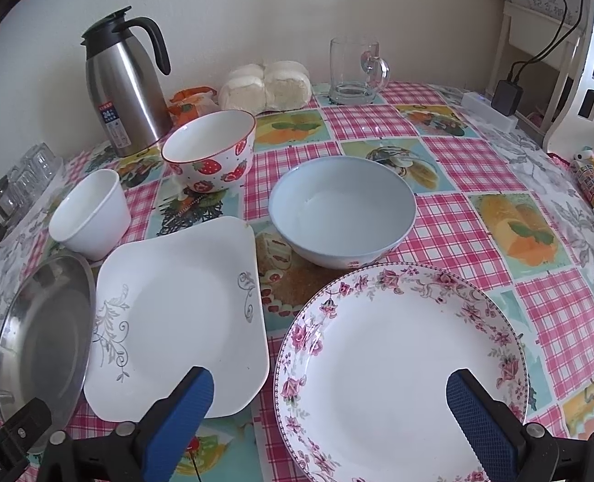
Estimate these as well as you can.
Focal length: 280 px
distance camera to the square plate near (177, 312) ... 0.222 m
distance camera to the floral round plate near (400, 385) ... 0.167 m
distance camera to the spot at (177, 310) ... 0.224 m
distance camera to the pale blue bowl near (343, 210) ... 0.247 m
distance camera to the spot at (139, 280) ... 0.243 m
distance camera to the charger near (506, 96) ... 0.358 m
